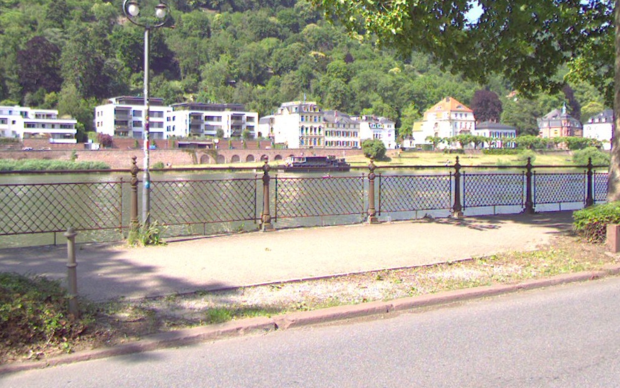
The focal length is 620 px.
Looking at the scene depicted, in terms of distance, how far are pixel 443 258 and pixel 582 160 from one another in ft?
31.5

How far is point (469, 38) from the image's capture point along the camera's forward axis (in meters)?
20.8

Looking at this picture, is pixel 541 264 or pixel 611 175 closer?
pixel 541 264

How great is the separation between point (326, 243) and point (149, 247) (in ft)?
8.86

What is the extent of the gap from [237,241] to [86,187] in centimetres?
247

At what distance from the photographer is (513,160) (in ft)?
50.0

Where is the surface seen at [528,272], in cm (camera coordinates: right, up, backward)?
(278, -95, -842)

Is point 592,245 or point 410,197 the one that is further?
point 410,197

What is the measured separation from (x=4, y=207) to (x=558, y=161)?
1328cm

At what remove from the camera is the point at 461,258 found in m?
9.20

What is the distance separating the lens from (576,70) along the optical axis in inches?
1012

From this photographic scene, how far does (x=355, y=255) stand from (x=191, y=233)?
2866 mm

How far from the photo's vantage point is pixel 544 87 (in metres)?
19.3

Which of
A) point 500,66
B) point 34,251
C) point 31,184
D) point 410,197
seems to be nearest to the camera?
point 34,251

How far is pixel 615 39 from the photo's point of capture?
1182 centimetres

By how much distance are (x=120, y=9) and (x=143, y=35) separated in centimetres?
50

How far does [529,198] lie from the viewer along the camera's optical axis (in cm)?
1580

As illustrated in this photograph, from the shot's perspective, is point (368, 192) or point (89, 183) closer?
point (89, 183)

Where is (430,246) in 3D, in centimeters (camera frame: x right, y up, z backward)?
(180, -76, -971)

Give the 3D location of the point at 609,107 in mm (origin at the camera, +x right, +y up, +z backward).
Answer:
(5482, 1564, -12049)

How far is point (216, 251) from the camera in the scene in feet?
28.4

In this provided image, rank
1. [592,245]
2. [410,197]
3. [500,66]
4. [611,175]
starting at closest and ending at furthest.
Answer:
[592,245], [611,175], [410,197], [500,66]

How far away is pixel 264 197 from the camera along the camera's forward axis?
1115 cm
